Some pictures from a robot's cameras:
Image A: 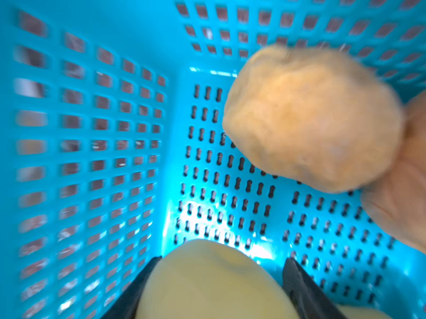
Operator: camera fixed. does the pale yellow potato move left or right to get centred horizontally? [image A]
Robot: left
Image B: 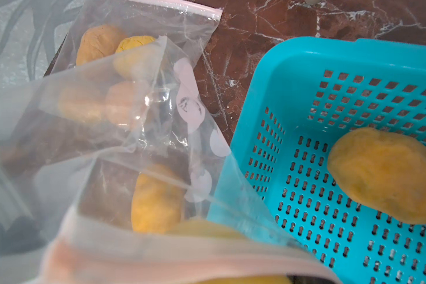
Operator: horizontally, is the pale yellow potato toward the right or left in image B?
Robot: left
